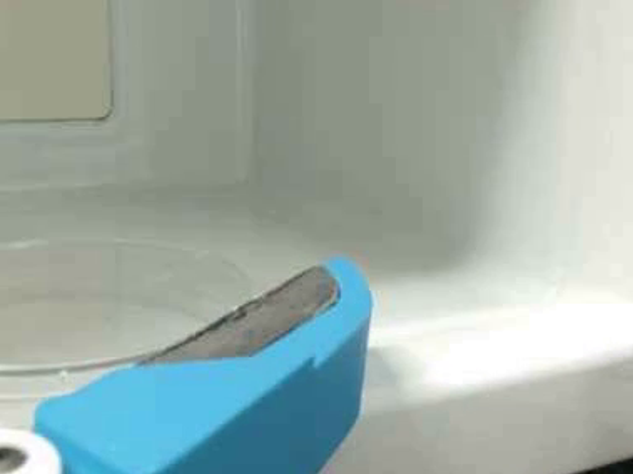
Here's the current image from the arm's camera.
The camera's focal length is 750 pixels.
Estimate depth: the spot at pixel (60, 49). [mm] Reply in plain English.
The scene depth at the spot at pixel (60, 49) is 333 mm.
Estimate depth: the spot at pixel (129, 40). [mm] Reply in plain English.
The scene depth at the spot at pixel (129, 40) is 343 mm.
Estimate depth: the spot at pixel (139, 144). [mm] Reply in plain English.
The scene depth at the spot at pixel (139, 144) is 361 mm.
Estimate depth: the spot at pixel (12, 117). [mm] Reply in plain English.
The scene depth at the spot at pixel (12, 117) is 336 mm.
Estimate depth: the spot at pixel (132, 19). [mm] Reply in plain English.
The scene depth at the spot at pixel (132, 19) is 340 mm.
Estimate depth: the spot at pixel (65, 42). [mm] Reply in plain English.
The scene depth at the spot at pixel (65, 42) is 333 mm.
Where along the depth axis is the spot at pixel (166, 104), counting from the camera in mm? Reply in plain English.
The image puts the spot at pixel (166, 104) at a depth of 359 mm.
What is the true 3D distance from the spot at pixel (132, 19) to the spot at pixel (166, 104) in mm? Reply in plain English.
The distance of the spot at pixel (132, 19) from the spot at pixel (166, 104) is about 43 mm.
